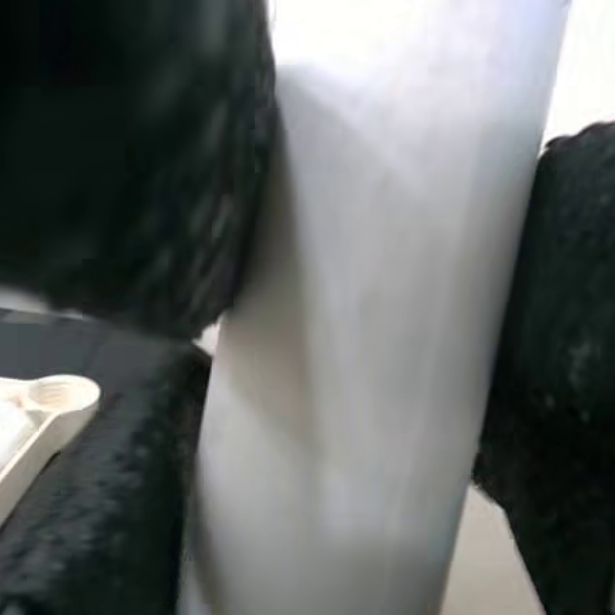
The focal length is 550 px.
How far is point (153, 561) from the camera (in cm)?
6.1
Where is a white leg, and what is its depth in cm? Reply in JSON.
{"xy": [354, 364], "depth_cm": 5.8}
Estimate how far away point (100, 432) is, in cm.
6.8
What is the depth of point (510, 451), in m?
0.07
